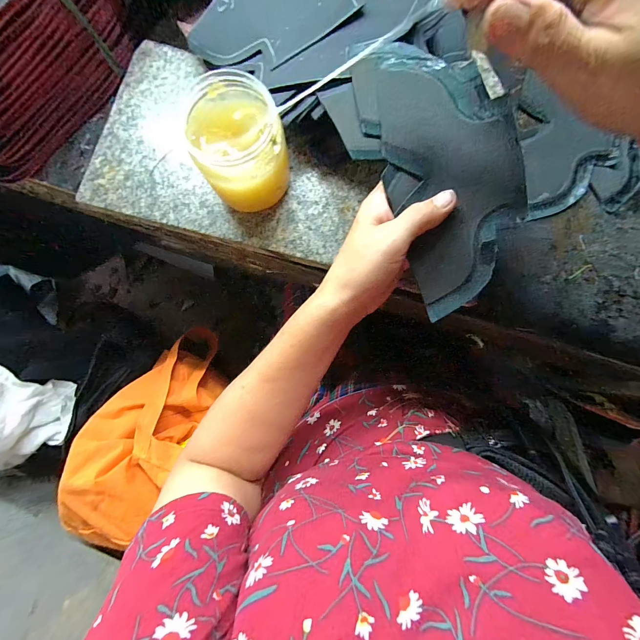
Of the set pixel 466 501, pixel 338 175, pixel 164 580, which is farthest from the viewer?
pixel 338 175

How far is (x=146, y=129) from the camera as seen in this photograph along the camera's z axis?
0.313 m

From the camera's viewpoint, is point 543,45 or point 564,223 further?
point 564,223

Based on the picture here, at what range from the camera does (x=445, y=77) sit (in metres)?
0.223

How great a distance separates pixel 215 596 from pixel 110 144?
40.0cm

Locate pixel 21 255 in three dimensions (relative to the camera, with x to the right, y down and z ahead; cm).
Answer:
(-51.9, -11.3, 52.4)

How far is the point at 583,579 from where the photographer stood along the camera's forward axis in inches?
6.47

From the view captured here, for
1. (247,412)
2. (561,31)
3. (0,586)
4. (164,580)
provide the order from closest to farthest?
1. (561,31)
2. (164,580)
3. (247,412)
4. (0,586)

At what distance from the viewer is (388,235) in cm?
21.4

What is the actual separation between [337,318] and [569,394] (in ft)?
0.804

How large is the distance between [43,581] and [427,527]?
51.2 centimetres

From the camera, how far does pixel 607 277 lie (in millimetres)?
288

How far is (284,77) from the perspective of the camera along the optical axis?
26.7cm

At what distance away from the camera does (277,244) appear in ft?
0.944

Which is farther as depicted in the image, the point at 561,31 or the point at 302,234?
the point at 302,234

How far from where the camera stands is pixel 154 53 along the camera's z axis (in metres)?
0.324

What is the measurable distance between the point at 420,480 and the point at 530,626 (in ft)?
0.311

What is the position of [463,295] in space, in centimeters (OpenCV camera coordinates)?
(11.2, -1.9, 23.4)

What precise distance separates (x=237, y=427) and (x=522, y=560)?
0.219 metres

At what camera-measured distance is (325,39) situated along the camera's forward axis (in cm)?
25.7

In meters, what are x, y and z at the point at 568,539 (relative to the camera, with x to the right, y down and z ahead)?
(0.151, 0.133, 0.182)

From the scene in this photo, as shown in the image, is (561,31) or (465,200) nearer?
(561,31)

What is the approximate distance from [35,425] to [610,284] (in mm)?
777
